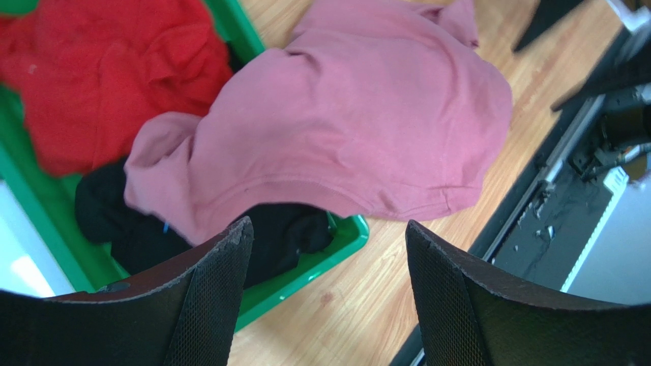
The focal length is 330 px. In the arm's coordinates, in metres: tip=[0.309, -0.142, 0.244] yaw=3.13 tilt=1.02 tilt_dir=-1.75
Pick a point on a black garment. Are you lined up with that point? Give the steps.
Black garment: pixel (290, 224)
Where the gripper would land if it went straight down: (279, 227)
Gap right in the picture ≈ 0.012 m
Gap up in the picture ≈ 0.004 m
Picture right, in the arm's axes = (cos(yaw), sin(yaw)) = (cos(3.13), sin(3.13)) = (-1.000, 0.012)
Picture up, in the arm's axes = (-sin(yaw), cos(yaw)) = (-0.012, -1.000)
Move = gap right × picture right + gap up × picture up = 0.012 × (-1.000, 0.012) + 0.004 × (-0.012, -1.000) = (-0.012, -0.004) m
New position = tip + move = (0.309, -0.142) + (-0.012, -0.004) = (0.297, -0.146) m
Length of the move = √((-0.012)² + (-0.004)²) = 0.013 m
Lined up (within 0.02 m)? 0.013 < 0.02, so yes
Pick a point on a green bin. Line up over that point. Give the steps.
Green bin: pixel (43, 193)
Where the gripper would land if it went straight down: (279, 227)
Gap right in the picture ≈ -0.202 m
Gap up in the picture ≈ 0.027 m
Picture right, in the arm's axes = (cos(yaw), sin(yaw)) = (cos(3.13), sin(3.13)) = (-1.000, 0.012)
Picture up, in the arm's axes = (-sin(yaw), cos(yaw)) = (-0.012, -1.000)
Move = gap right × picture right + gap up × picture up = -0.202 × (-1.000, 0.012) + 0.027 × (-0.012, -1.000) = (0.202, -0.029) m
New position = tip + move = (0.309, -0.142) + (0.202, -0.029) = (0.511, -0.171) m
Length of the move = √(0.202² + (-0.029)²) = 0.204 m
Lined up before moving (within 0.02 m)? 0.204 ≥ 0.02, so no
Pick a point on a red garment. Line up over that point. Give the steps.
Red garment: pixel (112, 61)
Where the gripper would land if it went straight down: (279, 227)
Gap right in the picture ≈ -0.156 m
Gap up in the picture ≈ 0.146 m
Picture right, in the arm's axes = (cos(yaw), sin(yaw)) = (cos(3.13), sin(3.13)) = (-1.000, 0.012)
Picture up, in the arm's axes = (-sin(yaw), cos(yaw)) = (-0.012, -1.000)
Move = gap right × picture right + gap up × picture up = -0.156 × (-1.000, 0.012) + 0.146 × (-0.012, -1.000) = (0.154, -0.148) m
New position = tip + move = (0.309, -0.142) + (0.154, -0.148) = (0.463, -0.290) m
Length of the move = √(0.154² + (-0.148)²) = 0.214 m
Lined up before moving (within 0.02 m)? 0.214 ≥ 0.02, so no
